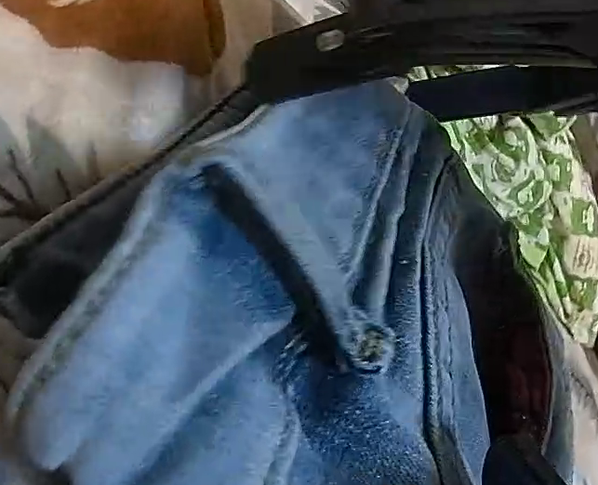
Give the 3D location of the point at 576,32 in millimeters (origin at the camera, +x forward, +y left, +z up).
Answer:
(101, -57, 43)

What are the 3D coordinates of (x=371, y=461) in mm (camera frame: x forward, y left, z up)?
(101, -14, -41)

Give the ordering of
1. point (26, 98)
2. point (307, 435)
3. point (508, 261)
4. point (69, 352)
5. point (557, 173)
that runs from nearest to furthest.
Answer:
1. point (69, 352)
2. point (307, 435)
3. point (26, 98)
4. point (508, 261)
5. point (557, 173)

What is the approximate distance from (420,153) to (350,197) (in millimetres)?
41

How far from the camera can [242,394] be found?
0.096 m

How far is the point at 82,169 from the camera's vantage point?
5.54 inches

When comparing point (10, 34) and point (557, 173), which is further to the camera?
point (557, 173)

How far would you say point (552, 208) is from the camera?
519 mm

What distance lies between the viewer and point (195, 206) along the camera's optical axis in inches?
3.99

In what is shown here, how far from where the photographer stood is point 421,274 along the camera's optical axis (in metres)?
0.136

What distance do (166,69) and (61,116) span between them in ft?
0.149

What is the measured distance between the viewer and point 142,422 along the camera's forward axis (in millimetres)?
84

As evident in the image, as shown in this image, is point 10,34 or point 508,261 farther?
point 508,261

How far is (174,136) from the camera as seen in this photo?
0.546 feet

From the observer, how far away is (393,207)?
146 mm

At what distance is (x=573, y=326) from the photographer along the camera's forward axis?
53.6 centimetres

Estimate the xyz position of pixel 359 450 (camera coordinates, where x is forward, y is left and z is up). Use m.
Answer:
(0.101, -0.012, -0.038)

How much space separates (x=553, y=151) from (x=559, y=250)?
9.7cm

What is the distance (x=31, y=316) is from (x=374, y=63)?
0.302ft

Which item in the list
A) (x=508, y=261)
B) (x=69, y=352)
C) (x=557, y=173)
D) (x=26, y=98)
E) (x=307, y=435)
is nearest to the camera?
(x=69, y=352)

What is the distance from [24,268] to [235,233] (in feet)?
0.146

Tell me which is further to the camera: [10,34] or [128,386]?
[10,34]

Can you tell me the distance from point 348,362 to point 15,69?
116 mm
